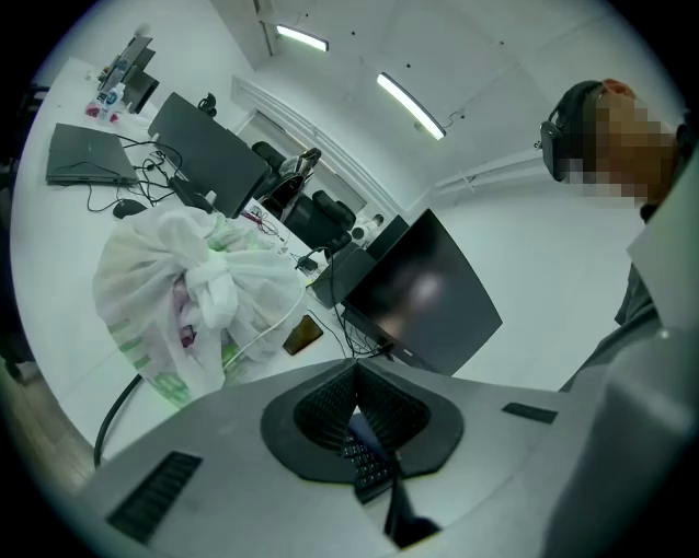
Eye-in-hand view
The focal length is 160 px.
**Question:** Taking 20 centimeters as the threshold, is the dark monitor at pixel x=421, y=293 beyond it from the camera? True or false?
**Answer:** true

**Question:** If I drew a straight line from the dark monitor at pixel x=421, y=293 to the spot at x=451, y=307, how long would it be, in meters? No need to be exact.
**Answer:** 0.14

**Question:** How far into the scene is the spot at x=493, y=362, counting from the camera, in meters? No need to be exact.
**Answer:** 0.69

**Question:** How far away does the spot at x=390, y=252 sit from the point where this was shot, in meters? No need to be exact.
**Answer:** 0.43

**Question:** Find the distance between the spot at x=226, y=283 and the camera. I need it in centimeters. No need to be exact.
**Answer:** 12

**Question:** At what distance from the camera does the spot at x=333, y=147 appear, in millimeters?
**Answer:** 2436

